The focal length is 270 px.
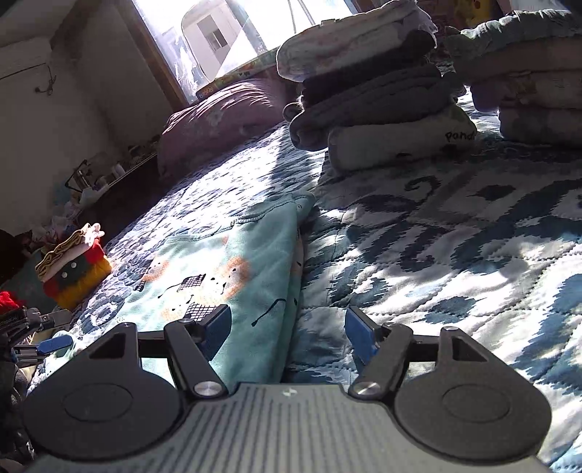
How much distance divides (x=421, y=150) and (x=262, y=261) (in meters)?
0.224

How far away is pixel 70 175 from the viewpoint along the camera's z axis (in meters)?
1.434

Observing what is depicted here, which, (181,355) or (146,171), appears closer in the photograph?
(181,355)

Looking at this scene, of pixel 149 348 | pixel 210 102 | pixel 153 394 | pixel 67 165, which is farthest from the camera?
pixel 67 165

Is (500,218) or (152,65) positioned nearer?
(500,218)

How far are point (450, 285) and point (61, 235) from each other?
1.614 m

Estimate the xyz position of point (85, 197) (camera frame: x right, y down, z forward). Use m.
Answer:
(-1.172, -0.280, 1.231)

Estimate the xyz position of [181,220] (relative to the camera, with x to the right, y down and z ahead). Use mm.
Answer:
(-231, -55, 559)

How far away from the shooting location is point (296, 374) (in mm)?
149

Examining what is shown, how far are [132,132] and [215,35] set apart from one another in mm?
1059

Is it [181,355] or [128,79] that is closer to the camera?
[181,355]

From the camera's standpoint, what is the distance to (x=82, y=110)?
1.577m

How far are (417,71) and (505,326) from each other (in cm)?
30.8

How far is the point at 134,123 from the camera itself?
5.884ft

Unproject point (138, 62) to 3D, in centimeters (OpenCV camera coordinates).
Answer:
(-113.1, -138.5, 146.3)

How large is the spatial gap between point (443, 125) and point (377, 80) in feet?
0.337

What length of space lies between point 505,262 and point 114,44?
8.299 feet

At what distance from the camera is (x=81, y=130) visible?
1.563 m

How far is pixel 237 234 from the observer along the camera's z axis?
0.907ft

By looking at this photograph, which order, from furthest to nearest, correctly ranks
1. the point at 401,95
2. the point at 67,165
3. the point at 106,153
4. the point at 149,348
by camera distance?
the point at 106,153 > the point at 67,165 > the point at 401,95 > the point at 149,348

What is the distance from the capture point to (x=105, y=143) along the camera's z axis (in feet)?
5.827

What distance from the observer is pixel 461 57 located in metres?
0.214

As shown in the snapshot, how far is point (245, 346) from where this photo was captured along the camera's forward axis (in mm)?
162
